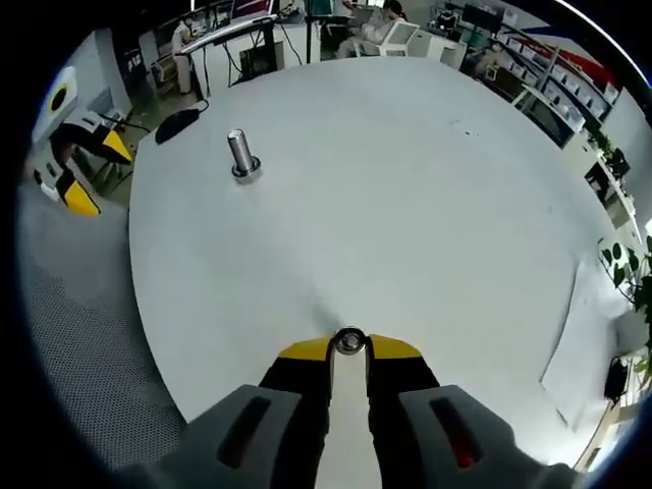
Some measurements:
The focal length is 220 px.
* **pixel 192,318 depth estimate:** 16.3 cm
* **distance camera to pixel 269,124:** 30.0 cm
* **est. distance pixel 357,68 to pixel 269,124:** 37.3 cm
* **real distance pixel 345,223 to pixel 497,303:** 19.1 cm
